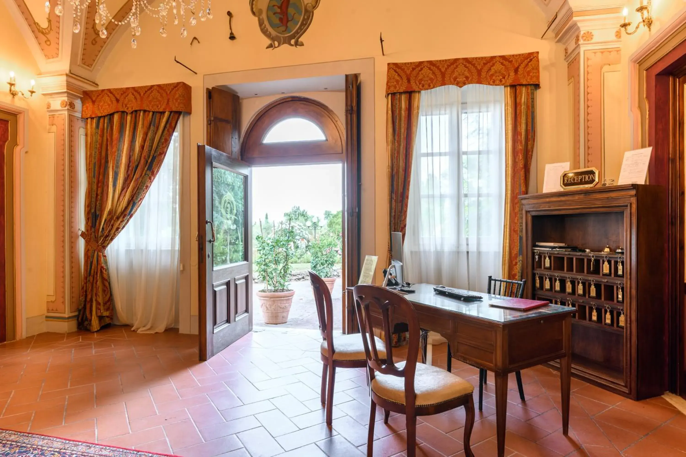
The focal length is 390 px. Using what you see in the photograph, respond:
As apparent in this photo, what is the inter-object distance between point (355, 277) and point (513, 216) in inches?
69.8

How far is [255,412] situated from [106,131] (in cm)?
416

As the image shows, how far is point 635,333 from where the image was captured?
2896 millimetres

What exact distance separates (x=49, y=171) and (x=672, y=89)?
261 inches

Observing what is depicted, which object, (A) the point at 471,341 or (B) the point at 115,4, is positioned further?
(B) the point at 115,4

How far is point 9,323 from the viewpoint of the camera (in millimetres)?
4551

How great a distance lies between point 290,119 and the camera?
5.12 metres

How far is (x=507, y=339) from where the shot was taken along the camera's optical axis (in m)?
2.06

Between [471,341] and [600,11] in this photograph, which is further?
[600,11]

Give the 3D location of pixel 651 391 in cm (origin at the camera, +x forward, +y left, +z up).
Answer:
(293, -234, -124)

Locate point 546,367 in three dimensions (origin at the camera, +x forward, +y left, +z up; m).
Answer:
(3.59, -1.90, -1.30)

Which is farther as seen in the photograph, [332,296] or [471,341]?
[332,296]

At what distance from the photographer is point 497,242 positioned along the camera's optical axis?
411cm

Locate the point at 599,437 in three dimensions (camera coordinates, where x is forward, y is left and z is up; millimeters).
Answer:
(2365, -1573, -1283)

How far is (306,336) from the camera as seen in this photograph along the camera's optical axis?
468 centimetres

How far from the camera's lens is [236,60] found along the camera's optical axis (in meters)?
4.69

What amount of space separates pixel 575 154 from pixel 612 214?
75cm

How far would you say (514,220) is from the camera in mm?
3943

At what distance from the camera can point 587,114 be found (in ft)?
11.8

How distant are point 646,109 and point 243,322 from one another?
4534mm

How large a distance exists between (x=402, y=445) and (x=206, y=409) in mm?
1426

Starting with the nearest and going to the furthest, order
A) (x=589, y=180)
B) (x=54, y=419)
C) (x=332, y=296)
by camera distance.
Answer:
(x=54, y=419)
(x=589, y=180)
(x=332, y=296)

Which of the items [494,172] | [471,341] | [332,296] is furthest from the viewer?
[332,296]
